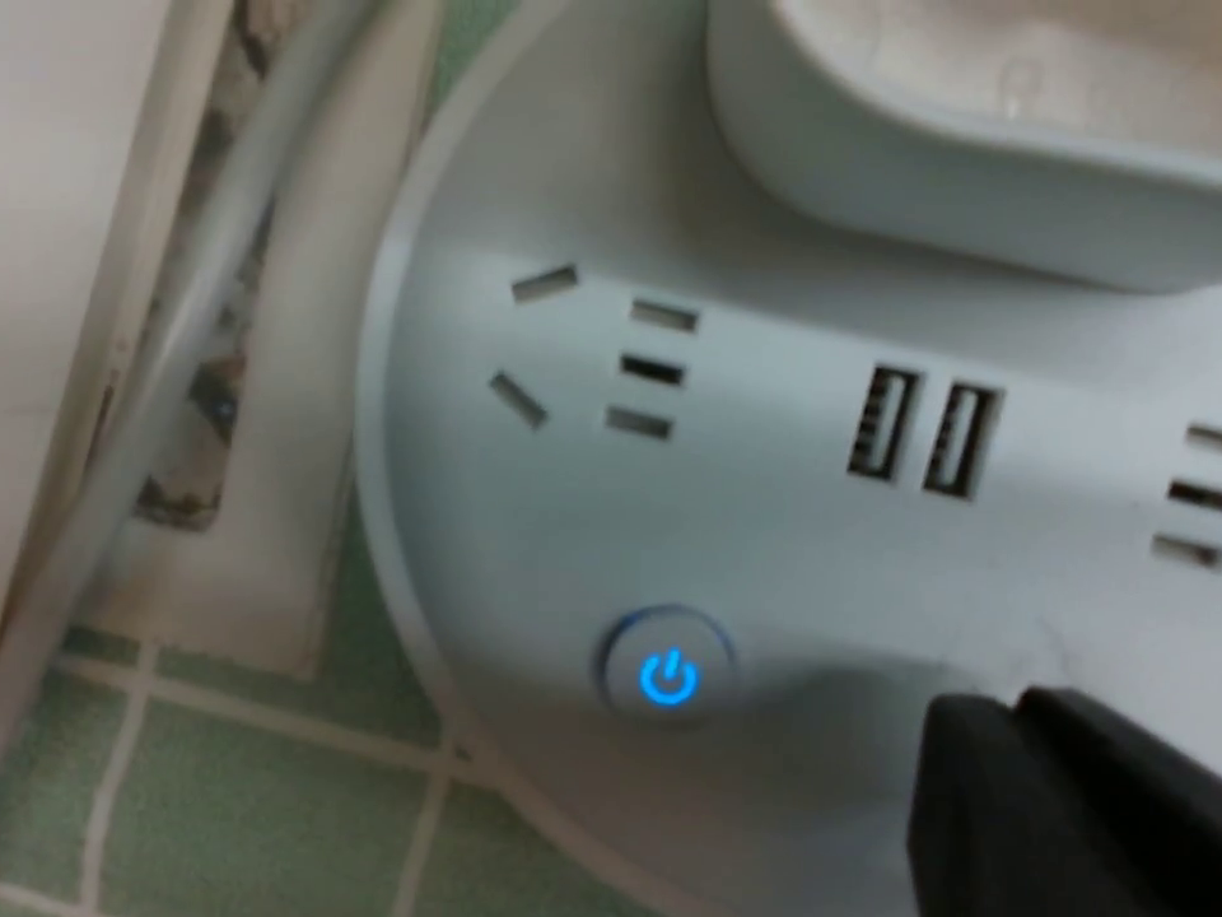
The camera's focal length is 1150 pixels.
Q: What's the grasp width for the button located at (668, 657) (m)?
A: 0.015m
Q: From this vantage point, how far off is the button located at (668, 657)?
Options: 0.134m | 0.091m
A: 0.134m
